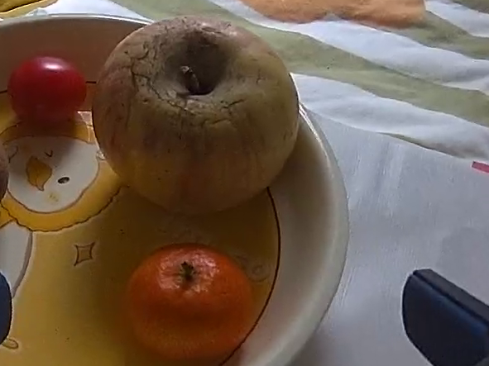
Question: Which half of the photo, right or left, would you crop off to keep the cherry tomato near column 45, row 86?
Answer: right

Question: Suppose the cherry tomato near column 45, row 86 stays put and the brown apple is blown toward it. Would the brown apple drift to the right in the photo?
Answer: no

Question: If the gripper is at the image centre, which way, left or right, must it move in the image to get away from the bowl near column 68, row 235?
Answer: right

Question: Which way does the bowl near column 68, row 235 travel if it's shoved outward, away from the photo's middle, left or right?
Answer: left

